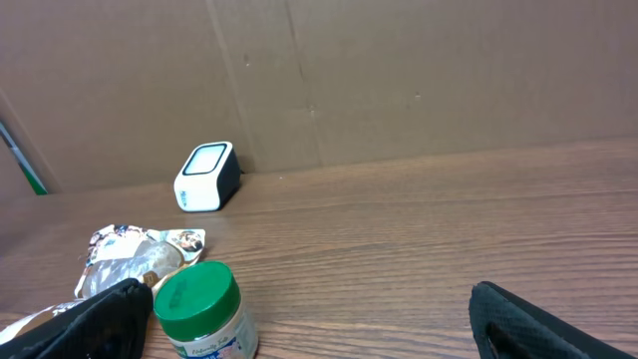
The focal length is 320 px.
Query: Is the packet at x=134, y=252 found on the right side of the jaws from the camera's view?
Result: no
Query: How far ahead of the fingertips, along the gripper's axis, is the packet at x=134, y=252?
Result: 9.9 in from the fingertips.
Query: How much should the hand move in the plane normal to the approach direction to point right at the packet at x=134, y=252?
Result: Move the gripper 9.0 in left and 7.1 in down.
